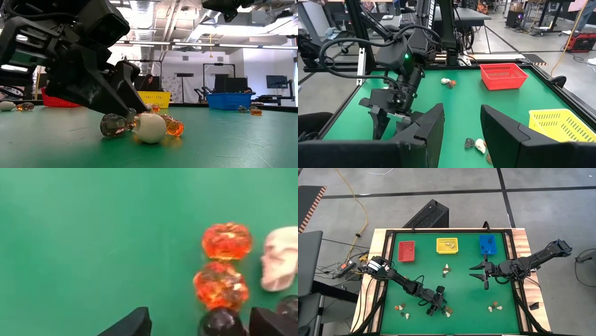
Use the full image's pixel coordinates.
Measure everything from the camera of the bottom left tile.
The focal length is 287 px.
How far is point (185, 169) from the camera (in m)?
0.182
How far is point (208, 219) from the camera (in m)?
0.159
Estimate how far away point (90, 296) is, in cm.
13.3
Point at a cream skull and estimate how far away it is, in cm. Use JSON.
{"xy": [287, 256], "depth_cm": 12.1}
